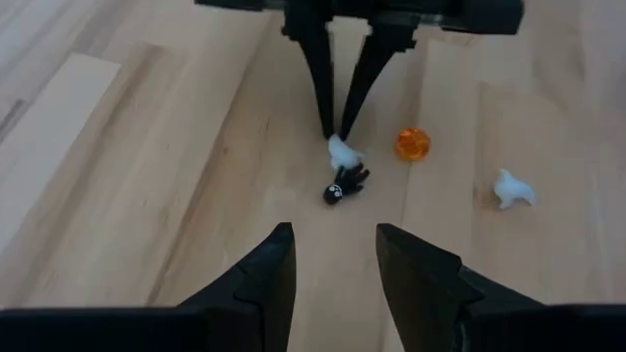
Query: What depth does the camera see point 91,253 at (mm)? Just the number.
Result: 196
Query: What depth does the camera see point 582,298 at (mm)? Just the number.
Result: 205
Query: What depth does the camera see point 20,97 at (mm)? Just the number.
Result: 236
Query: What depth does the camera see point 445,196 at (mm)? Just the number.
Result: 227
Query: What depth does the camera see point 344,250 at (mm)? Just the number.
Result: 207
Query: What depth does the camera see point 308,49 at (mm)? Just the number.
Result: 200
